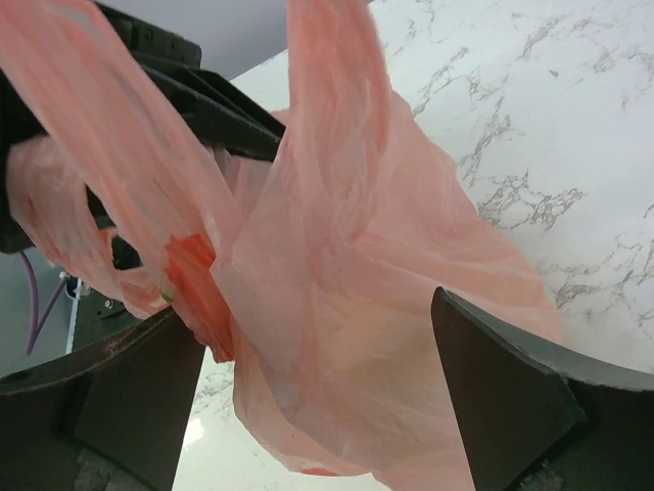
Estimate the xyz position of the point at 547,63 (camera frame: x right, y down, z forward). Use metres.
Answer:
(0.239, -0.197, 0.426)

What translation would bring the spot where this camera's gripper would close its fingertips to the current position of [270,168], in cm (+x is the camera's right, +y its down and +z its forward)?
(-2.0, -5.1, 0.8)

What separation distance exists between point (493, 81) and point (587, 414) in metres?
0.46

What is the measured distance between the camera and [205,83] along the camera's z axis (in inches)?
6.37

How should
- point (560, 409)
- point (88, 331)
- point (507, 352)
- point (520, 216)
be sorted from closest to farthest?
point (560, 409)
point (507, 352)
point (520, 216)
point (88, 331)

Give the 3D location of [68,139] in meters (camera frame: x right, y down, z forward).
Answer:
(-0.064, -0.027, 0.098)

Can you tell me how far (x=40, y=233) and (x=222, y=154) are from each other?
62 millimetres

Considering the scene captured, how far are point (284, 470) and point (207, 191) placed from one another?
1.020 feet

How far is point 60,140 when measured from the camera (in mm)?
97

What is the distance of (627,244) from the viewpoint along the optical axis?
1.046 feet

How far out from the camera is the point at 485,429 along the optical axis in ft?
0.34

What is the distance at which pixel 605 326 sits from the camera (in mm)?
300

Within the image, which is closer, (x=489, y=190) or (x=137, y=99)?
(x=137, y=99)

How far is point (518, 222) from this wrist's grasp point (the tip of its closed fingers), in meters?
0.28

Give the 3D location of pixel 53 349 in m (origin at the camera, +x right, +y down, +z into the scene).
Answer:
(-0.368, 0.139, 0.536)

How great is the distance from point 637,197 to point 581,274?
8.3 centimetres

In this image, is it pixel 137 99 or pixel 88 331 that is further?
pixel 88 331

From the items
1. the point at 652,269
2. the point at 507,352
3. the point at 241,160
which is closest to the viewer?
the point at 507,352

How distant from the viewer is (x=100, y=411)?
78 millimetres

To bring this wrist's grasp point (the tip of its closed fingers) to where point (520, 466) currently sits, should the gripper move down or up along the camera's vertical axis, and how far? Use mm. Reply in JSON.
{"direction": "down", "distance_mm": 27}

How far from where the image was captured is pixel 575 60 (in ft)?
1.36

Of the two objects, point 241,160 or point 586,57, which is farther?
point 586,57

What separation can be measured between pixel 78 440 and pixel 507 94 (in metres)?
0.48

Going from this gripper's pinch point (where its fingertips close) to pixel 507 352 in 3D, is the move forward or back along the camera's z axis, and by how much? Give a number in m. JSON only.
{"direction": "back", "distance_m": 0.058}

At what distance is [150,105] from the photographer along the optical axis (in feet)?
0.39

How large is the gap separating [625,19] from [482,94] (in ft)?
0.51

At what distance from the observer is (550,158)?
0.38 metres
